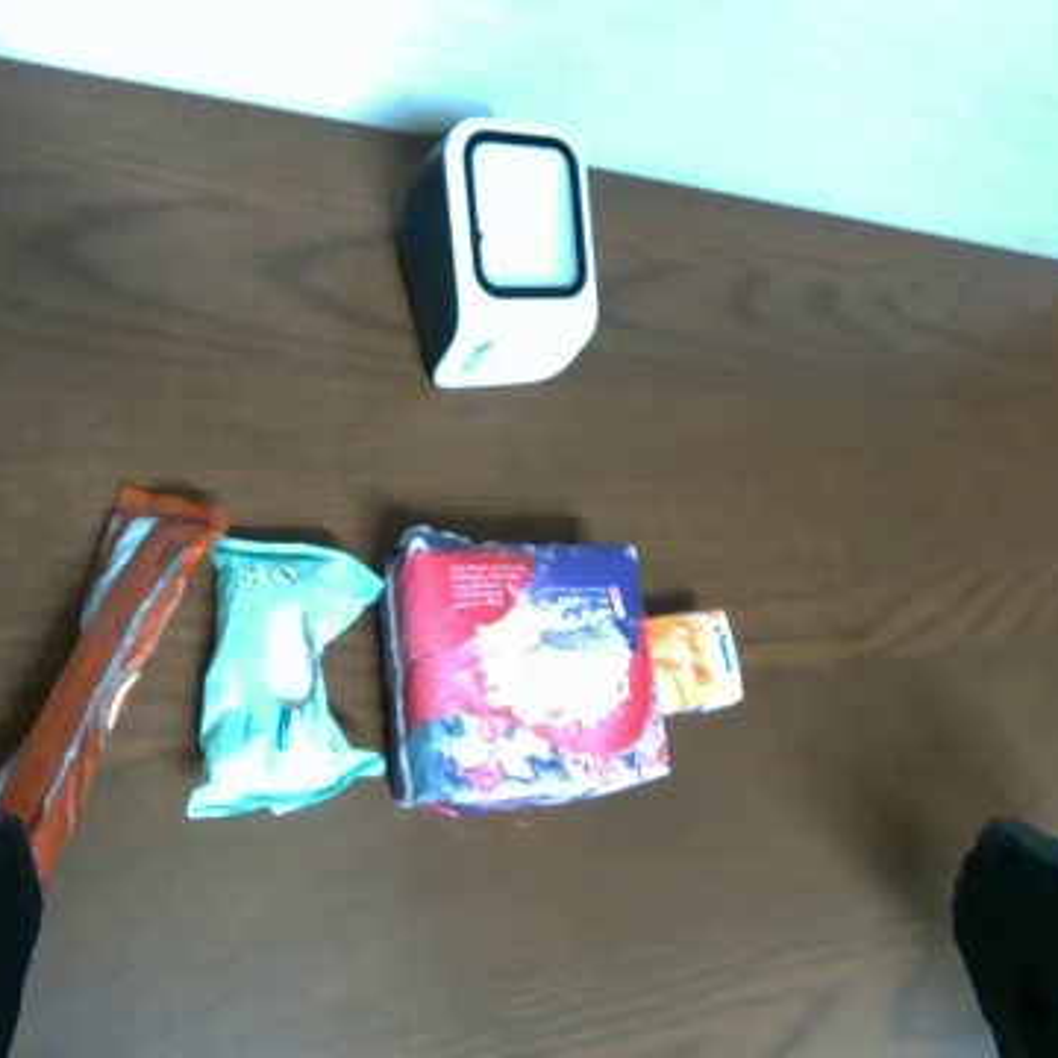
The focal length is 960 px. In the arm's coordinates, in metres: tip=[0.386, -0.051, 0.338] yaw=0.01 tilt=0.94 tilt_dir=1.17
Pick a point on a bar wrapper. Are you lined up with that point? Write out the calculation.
Bar wrapper: pixel (524, 715)
Spot straight below the gripper: (70, 891)
Error right in the image ≈ 0.171 m
Error up in the image ≈ 0.077 m
Image right, in the arm's axes = (cos(yaw), sin(yaw)) = (cos(0.01), sin(0.01)) = (1.000, 0.010)
Image up, in the arm's axes = (-sin(yaw), cos(yaw)) = (-0.010, 1.000)
Move = error right × image right + error up × image up = 0.171 × (1.000, 0.010) + 0.077 × (-0.010, 1.000) = (0.170, 0.079) m
Target = tip + move = (0.386, -0.051) + (0.170, 0.079) = (0.556, 0.028) m
Distance to move = √(0.170² + 0.079²) = 0.187 m
Lined up (within 0.02 m)? 0.187 ≥ 0.02, so no
